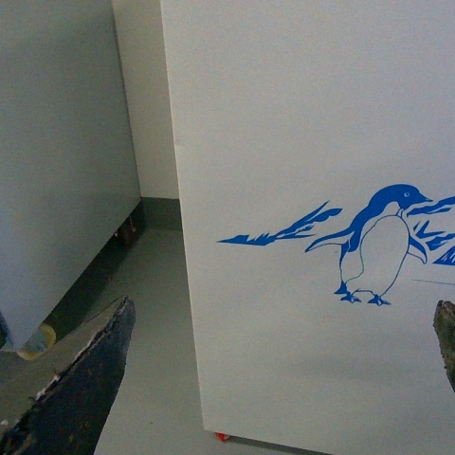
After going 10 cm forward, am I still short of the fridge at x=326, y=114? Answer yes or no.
yes
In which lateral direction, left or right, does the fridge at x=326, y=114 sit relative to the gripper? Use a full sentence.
To line up with the fridge at x=326, y=114, the gripper must shift right.
